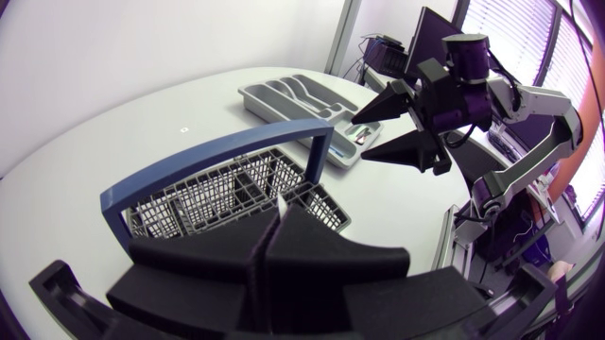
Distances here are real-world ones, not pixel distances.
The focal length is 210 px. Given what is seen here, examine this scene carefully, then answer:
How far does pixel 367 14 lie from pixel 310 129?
1771 mm

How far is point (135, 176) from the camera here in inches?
4.33

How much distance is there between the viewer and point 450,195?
1.586 ft

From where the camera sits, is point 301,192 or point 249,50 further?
point 249,50

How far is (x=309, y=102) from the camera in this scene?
676mm

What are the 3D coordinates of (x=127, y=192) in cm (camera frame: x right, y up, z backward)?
(-10.2, -2.3, -10.1)

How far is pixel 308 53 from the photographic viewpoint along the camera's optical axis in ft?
3.748

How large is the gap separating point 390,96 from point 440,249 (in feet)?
1.076

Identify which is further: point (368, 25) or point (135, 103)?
point (368, 25)

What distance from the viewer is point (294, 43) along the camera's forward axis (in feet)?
3.302

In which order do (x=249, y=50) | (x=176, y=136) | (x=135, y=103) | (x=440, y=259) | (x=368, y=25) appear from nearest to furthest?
(x=440, y=259) → (x=176, y=136) → (x=135, y=103) → (x=249, y=50) → (x=368, y=25)

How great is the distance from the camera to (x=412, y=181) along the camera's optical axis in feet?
1.628

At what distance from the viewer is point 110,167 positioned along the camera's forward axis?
13.05 inches

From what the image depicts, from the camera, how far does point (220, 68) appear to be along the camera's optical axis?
2.520 feet

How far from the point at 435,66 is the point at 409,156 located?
111mm

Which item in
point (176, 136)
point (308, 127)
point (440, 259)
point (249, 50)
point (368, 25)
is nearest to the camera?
point (308, 127)

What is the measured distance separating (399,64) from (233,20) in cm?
109.0

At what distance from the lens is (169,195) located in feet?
0.684

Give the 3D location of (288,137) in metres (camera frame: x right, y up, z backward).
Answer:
(-0.004, 0.013, -0.166)

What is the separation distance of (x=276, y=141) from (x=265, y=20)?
0.844 metres

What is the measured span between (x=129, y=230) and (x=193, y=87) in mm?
628

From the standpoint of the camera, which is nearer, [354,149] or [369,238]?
[369,238]

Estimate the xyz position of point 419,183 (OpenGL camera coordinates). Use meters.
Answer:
(0.333, -0.078, -0.495)
